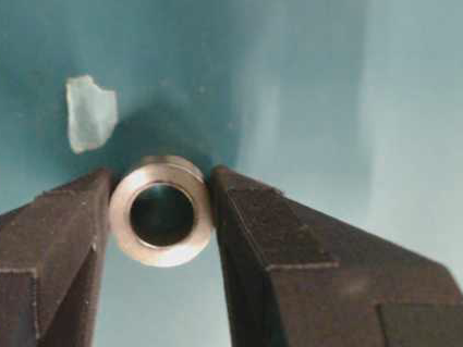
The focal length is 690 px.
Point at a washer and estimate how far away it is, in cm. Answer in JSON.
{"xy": [161, 210], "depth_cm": 17.9}
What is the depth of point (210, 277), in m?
0.19
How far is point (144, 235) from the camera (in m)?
0.17
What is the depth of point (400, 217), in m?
0.19
